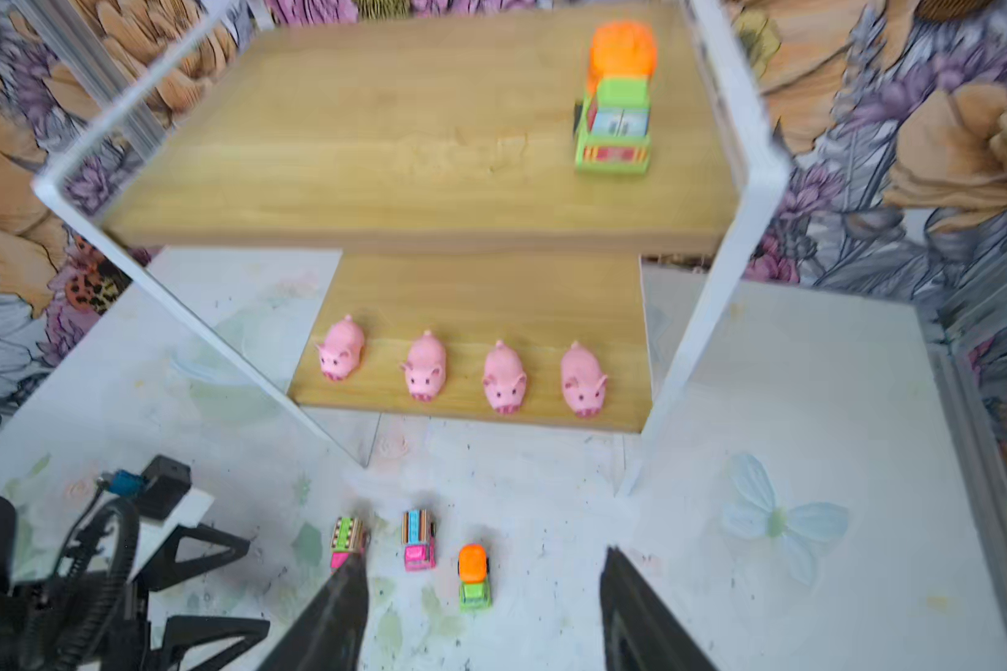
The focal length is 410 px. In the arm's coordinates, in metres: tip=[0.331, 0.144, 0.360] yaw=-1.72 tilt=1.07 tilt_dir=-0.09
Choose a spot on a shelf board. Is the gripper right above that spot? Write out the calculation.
Shelf board: at (529, 300)
Going straight down, the gripper lands at: (519, 621)
Gap right in the picture ≈ 0.025 m
Gap up in the picture ≈ 0.217 m
Picture right, in the arm's axes = (cos(yaw), sin(yaw)) = (cos(-1.72), sin(-1.72)) = (-0.149, -0.989)
Picture up, in the arm's axes = (-sin(yaw), cos(yaw)) = (0.989, -0.149)
Move = gap right * picture right + gap up * picture up = 0.025 * (-0.149, -0.989) + 0.217 * (0.989, -0.149) = (0.211, -0.057) m
Goal = tip + move = (0.331, 0.144) + (0.211, -0.057) = (0.542, 0.087) m
Distance to move = sqrt(0.211^2 + (-0.057)^2) = 0.219 m
Lined up (within 0.02 m)? 0.219 >= 0.02, so no
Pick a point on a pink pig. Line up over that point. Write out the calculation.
Pink pig: at (583, 380)
Going straight down, the gripper lands at: (519, 621)
Gap right in the picture ≈ 0.057 m
Gap up in the picture ≈ 0.127 m
Picture right, in the arm's axes = (cos(yaw), sin(yaw)) = (cos(-1.72), sin(-1.72)) = (-0.149, -0.989)
Picture up, in the arm's axes = (-sin(yaw), cos(yaw)) = (0.989, -0.149)
Move = gap right * picture right + gap up * picture up = 0.057 * (-0.149, -0.989) + 0.127 * (0.989, -0.149) = (0.117, -0.075) m
Goal = tip + move = (0.331, 0.144) + (0.117, -0.075) = (0.448, 0.069) m
Distance to move = sqrt(0.117^2 + (-0.075)^2) = 0.139 m
Lined up to begin with (within 0.02 m)? 0.139 >= 0.02, so no
